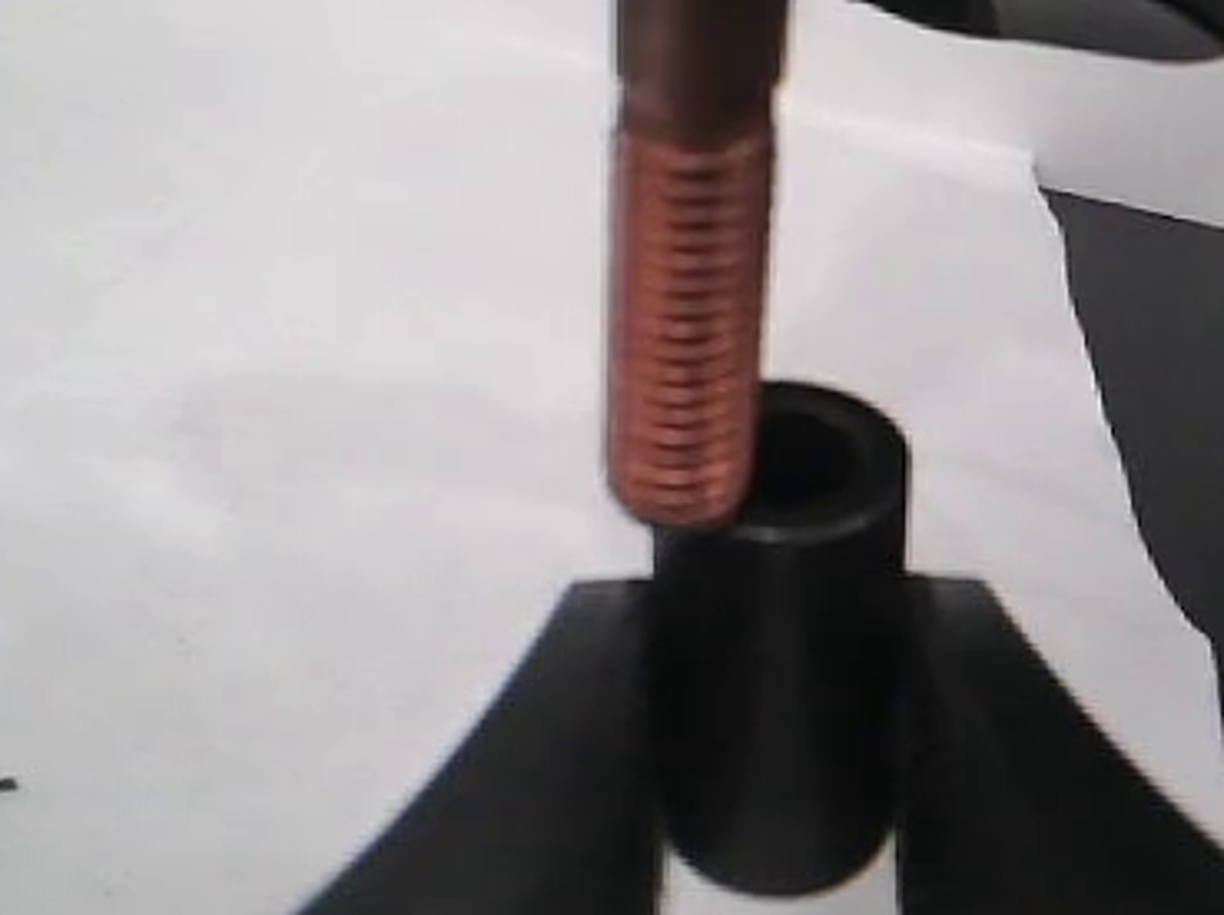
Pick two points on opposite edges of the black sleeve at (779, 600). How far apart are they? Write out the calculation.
Physical size: about 3.5 cm
Opposite edges: (779, 382), (779, 896)
Apparent size = 896 - 382 = 514 px
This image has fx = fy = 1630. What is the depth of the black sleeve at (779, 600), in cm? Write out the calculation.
Distance from the camera = focal length * physical size / apparent size = 1630 * 3.5 / 514 = 11.1 cm
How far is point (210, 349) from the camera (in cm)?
42.5
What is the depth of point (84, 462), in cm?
37.1
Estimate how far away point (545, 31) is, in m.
0.694
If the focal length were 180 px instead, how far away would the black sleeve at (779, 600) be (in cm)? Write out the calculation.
Distance from the camera = focal length * physical size / apparent size = 180 * 3.5 / 514 = 1.2 cm
